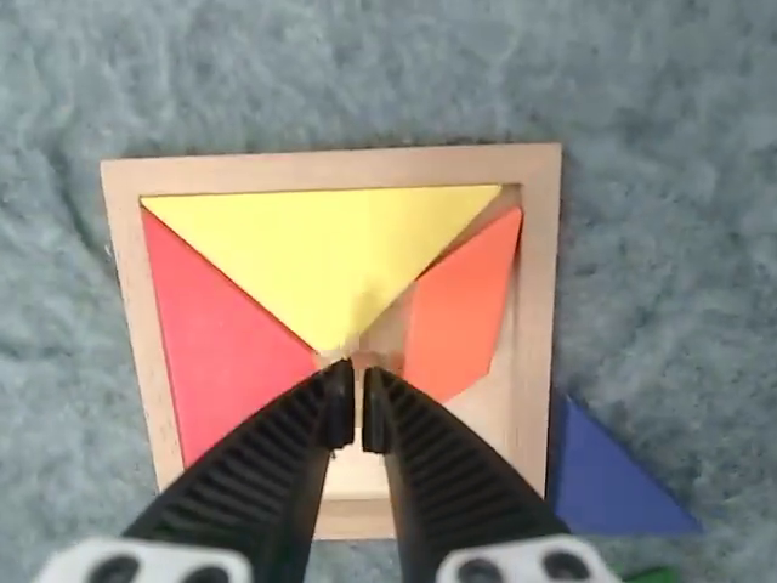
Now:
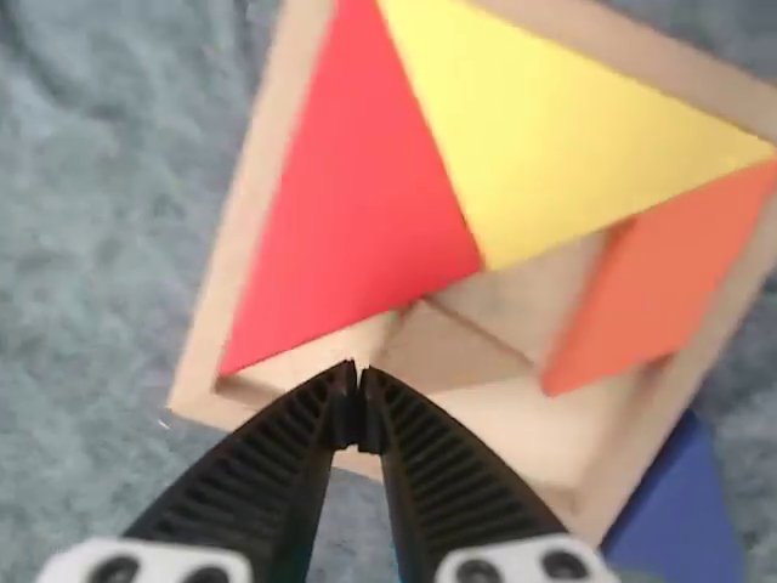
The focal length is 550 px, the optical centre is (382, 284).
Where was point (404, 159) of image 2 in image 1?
[242, 307]
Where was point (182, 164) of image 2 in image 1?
[110, 365]
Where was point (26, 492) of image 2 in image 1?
out of view
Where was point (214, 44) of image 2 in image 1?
[92, 282]
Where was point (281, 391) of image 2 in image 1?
hidden
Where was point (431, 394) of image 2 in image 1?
[356, 455]
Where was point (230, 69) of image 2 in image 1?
[109, 293]
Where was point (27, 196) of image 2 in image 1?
[26, 425]
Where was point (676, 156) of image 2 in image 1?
[428, 224]
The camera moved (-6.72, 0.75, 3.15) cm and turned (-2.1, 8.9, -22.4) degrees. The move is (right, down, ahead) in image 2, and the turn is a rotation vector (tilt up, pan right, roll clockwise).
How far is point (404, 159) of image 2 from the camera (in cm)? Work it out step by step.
In image 1: (242, 307)
Lens distortion: small
With the camera's turn undone = (242, 307) rotated by (2.1, -8.9, 22.4) degrees = (154, 213)
Disparity in x = 154 - 404 = -250 px
Pixels from centre = 154 - 382 = -228 px
Depth = (focal length * move right - pixels from centre * move ahead) / disparity = (550 * (-6.72) - (-228) * 3.15) / (-250) = (-3696 - (-718.2)) / (-250) = -2977.8 / (-250) = 11.9 cm
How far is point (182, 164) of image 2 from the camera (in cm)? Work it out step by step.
In image 1: (110, 365)
Lens distortion: small
With the camera's turn undone = (110, 365) rotated by (2.1, -8.9, 22.4) degrees = (-12, 214)
Disparity in x = -12 - 182 = -194 px
Pixels from centre = -12 - 382 = -394 px
Depth = (focal length * move right - pixels from centre * move ahead) / disparity = (550 * (-6.72) - (-394) * 3.15) / (-194) = (-3696 - (-1241.1)) / (-194) = -2454.9 / (-194) = 12.7 cm
